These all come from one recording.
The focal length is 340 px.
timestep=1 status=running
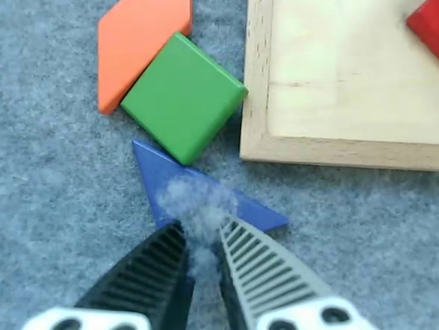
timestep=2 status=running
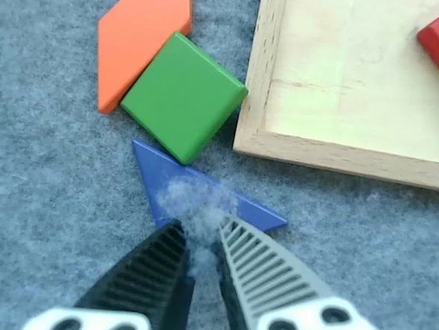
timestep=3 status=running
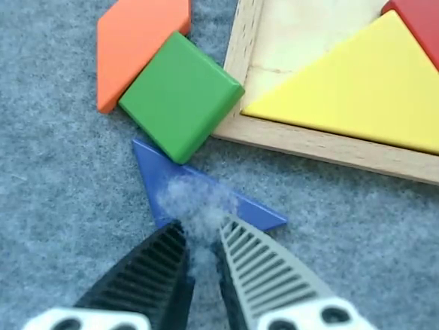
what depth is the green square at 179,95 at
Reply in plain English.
I'd estimate 0.120m.
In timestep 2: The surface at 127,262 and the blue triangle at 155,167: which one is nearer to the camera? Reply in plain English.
The surface at 127,262 sits closer.
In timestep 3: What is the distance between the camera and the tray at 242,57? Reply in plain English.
Estimated at 0.125m.
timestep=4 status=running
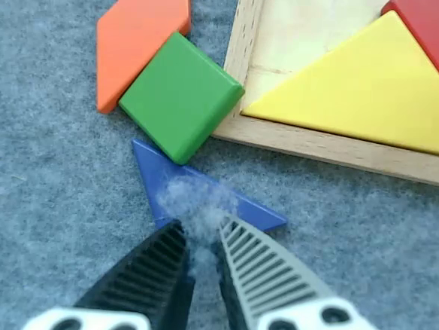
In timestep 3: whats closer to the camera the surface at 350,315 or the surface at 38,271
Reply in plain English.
That's the surface at 350,315.
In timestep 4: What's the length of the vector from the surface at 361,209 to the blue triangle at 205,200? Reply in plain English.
The distance is about 0.059m.
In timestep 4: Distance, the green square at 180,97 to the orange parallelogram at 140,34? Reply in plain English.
It comes to 0.030m.
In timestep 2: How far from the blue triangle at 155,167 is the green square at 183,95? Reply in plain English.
roughly 0.028m
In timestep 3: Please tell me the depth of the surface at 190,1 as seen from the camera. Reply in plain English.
Close to 0.136m.
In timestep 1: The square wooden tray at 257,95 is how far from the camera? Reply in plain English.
Its depth is about 0.128m.
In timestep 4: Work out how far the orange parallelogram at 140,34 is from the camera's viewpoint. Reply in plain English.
Maybe 0.127m.
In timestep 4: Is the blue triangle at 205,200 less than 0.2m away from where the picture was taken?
Yep
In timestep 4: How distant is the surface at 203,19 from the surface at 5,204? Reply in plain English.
Best guess: 0.106m.
